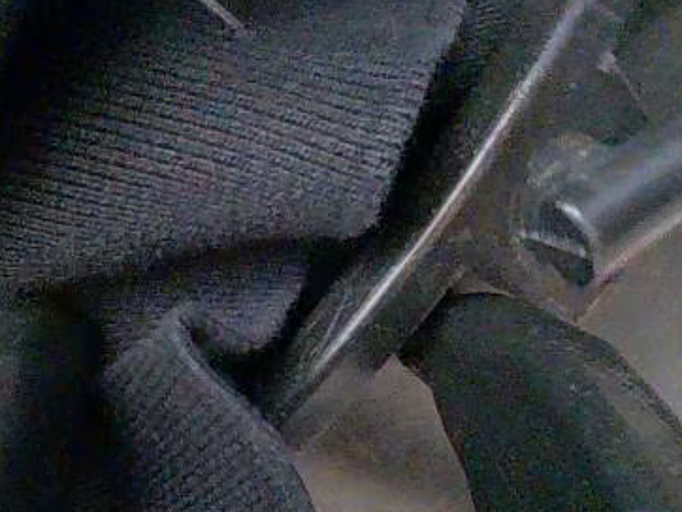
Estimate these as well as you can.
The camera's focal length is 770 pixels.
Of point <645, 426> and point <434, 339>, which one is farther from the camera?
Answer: point <434, 339>
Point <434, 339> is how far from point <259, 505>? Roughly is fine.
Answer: about 3 centimeters
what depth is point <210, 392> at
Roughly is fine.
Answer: about 8 centimeters
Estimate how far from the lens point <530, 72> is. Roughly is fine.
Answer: about 9 centimeters
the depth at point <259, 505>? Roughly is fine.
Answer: about 8 centimeters
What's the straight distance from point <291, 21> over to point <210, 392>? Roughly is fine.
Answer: about 4 centimeters
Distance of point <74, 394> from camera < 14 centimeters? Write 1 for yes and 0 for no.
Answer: 1
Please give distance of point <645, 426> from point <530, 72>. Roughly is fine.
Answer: about 4 centimeters
